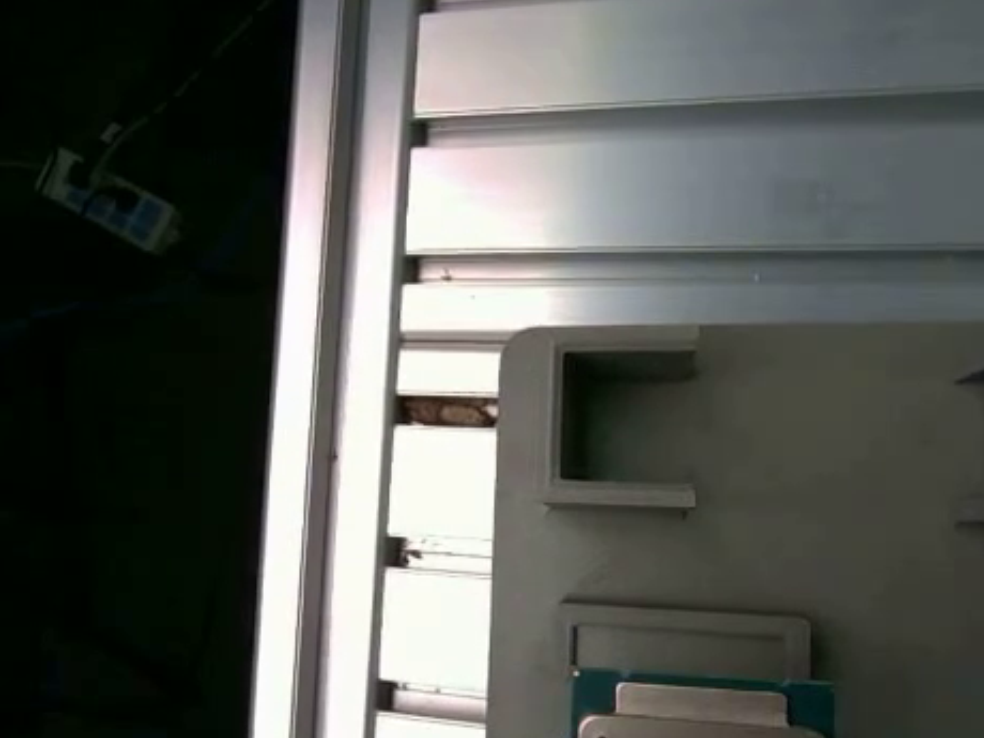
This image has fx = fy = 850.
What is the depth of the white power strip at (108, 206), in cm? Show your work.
Real size ≈ 7.3 cm
Opposite edges: (99, 225), (123, 177)
Size in pixels = √((123 − 99)² + (225 − 177)²) = 54 px
Depth = focal length × real size / size in pixels = 850 × 7.3 / 54 = 114.9 cm
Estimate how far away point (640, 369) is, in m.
0.198
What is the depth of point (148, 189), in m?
1.152
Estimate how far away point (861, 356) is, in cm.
20.1
